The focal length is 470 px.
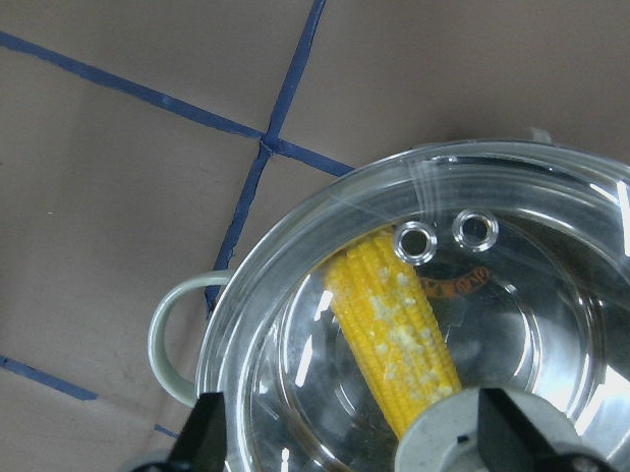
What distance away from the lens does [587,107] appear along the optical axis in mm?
314

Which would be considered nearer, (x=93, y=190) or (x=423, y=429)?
(x=423, y=429)

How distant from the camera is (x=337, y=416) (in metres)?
0.303

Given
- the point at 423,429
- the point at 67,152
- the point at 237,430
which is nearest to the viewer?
the point at 423,429

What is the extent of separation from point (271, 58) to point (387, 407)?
23.6 cm

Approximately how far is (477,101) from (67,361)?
1.181ft

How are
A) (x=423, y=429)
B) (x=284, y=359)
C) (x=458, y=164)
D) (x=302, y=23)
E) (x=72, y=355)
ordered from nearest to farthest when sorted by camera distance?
(x=423, y=429)
(x=458, y=164)
(x=284, y=359)
(x=302, y=23)
(x=72, y=355)

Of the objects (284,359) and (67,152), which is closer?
(284,359)

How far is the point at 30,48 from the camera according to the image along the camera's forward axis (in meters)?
0.336

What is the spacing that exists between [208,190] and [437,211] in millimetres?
188

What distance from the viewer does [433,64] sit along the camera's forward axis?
1.042 ft

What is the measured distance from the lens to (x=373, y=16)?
0.316 m

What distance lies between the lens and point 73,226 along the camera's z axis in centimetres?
35.2

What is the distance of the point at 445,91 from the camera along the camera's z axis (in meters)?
0.319

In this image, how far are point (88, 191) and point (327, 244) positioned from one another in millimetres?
224

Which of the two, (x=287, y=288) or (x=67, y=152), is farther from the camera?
(x=67, y=152)

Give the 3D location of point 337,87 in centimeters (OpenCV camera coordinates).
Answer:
(1.5, -10.1, 32.4)

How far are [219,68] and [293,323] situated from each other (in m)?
0.182

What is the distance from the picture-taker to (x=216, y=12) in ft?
1.059

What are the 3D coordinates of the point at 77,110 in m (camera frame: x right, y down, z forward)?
(-0.170, -0.090, 0.339)

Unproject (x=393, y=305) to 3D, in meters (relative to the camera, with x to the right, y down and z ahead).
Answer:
(0.040, 0.036, 0.242)

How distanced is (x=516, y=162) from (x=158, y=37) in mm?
256

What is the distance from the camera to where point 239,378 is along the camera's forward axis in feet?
0.725
